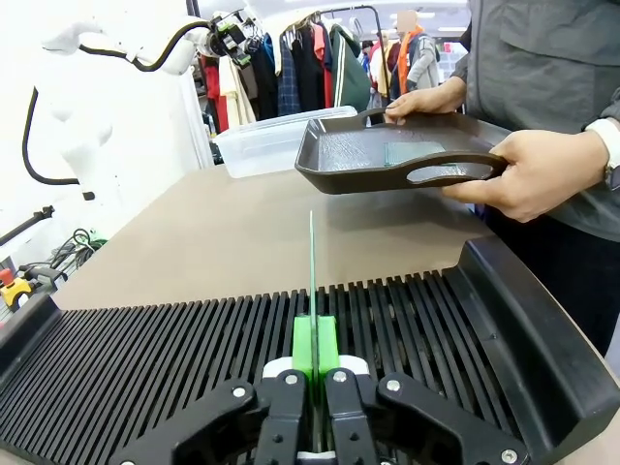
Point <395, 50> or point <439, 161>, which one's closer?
Point <439, 161>
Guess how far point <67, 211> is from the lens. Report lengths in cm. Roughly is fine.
129 cm
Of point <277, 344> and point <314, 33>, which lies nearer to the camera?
Point <277, 344>
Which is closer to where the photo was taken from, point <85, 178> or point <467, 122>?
Point <467, 122>
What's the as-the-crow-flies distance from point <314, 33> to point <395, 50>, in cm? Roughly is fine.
197 cm
